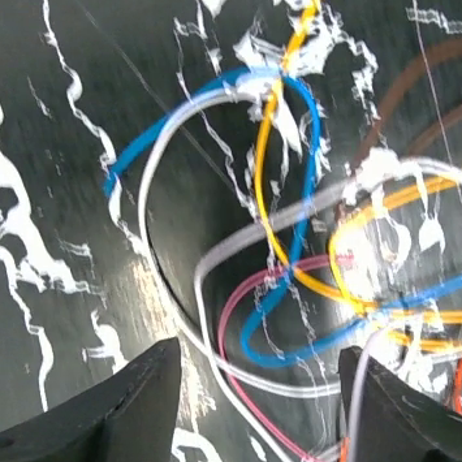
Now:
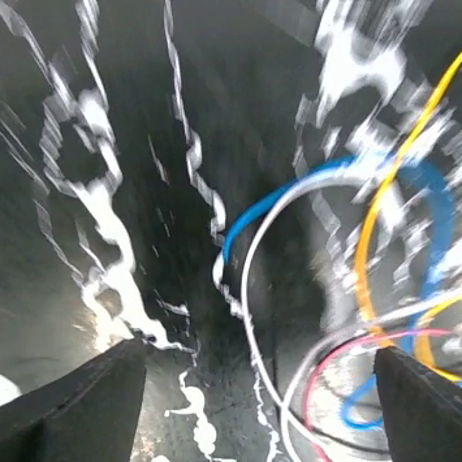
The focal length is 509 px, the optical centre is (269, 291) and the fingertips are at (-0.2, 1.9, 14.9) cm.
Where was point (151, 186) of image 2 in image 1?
[36, 125]
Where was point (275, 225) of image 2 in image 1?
[166, 154]
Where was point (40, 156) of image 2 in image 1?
out of view
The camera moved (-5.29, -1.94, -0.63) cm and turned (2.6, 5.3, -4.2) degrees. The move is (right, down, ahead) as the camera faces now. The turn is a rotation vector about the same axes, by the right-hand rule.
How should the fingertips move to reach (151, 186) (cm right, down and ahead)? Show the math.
Same point in image 1: (36, 125)
Lens distortion: small
Corrected for the turn = (36, 125) rotated by (-2.6, -5.3, 4.2) degrees = (-7, 124)
Disparity in x = -7 - 151 = -158 px
Pixels from centre = -7 - 269 = -276 px
Depth = (focal length * move right - pixels from centre * move ahead) / disparity = (509 * (-5.29) - (-276) * (-0.63)) / (-158) = (-2692.61 - 173.88) / (-158) = -2866.49 / (-158) = 18.1 cm
Right of the camera = (x - centre x) * depth / focal length = (151 - 269) * 18.1 / 509 = -4.2 cm
Down from the camera = (y - centre y) * depth / focal length = (186 - 291) * 18.1 / 509 = -3.7 cm
From the fingertips = (right, down, depth) - fingertips = (-4.2, -3.7, 18.1) - (-0.2, 1.9, 14.9) = (-4.0, -5.6, 3.2) cm
Would closing now pinch that exact spot? no
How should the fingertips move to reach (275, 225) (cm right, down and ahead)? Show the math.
Same point in image 1: (166, 154)
Lens distortion: small
Corrected for the turn = (166, 154) rotated by (-2.6, -5.3, 4.2) degrees = (127, 167)
Disparity in x = 127 - 275 = -148 px
Pixels from centre = 127 - 269 = -142 px
Depth = (focal length * move right - pixels from centre * move ahead) / disparity = (509 * (-5.29) - (-142) * (-0.63)) / (-148) = (-2692.61 - 89.46) / (-148) = -2782.07 / (-148) = 18.8 cm
Right of the camera = (x - centre x) * depth / focal length = (275 - 269) * 18.8 / 509 = 0.2 cm
Down from the camera = (y - centre y) * depth / focal length = (225 - 291) * 18.8 / 509 = -2.4 cm
From the fingertips = (right, down, depth) - fingertips = (0.2, -2.4, 18.8) - (-0.2, 1.9, 14.9) = (0.4, -4.3, 3.9) cm
Would closing now pinch that exact spot? no
